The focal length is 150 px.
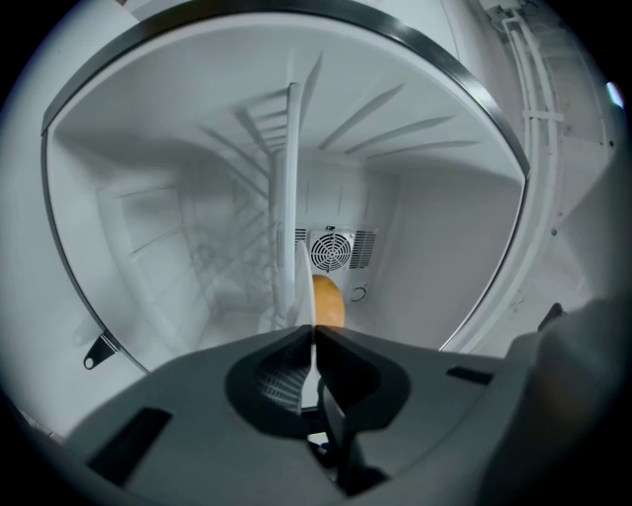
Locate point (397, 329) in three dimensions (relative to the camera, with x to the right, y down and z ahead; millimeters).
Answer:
(168, 158, 264)

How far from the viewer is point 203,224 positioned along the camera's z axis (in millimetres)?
219

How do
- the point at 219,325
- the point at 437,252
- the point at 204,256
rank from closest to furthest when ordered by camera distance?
the point at 437,252
the point at 204,256
the point at 219,325

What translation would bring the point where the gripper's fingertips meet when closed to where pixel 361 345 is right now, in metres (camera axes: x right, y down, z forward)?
(0.016, -0.005, -0.041)

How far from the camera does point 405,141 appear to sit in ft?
0.358

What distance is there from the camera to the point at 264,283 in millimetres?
295

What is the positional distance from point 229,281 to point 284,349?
0.855ft

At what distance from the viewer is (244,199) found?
219 mm

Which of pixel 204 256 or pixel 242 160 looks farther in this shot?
pixel 204 256

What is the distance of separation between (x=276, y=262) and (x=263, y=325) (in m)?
0.153

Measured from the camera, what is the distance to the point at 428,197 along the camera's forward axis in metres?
0.198

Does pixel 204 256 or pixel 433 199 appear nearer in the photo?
pixel 433 199

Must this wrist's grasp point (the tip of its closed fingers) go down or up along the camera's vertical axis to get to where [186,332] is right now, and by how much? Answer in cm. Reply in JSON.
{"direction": "down", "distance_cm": 7.1}

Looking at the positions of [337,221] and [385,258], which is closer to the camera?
[337,221]

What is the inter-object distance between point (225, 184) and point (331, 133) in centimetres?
17.6

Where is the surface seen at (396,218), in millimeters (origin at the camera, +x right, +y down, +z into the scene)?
(162, -68, 272)

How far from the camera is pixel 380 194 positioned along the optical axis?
0.255m

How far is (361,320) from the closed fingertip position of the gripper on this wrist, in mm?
277

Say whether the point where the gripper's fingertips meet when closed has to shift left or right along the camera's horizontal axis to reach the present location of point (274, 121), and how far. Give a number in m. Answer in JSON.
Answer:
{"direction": "left", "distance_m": 0.041}

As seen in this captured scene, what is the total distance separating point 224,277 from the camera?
272 millimetres

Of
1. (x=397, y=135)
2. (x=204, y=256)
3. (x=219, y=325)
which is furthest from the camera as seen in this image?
(x=219, y=325)

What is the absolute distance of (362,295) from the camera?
14.21 inches

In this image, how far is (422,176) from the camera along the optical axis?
20.0 centimetres

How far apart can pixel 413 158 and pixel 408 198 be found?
0.100 m

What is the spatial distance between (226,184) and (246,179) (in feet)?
0.109

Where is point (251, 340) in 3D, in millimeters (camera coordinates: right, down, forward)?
(-35, 48, 71)

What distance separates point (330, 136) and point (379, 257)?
26.0 cm
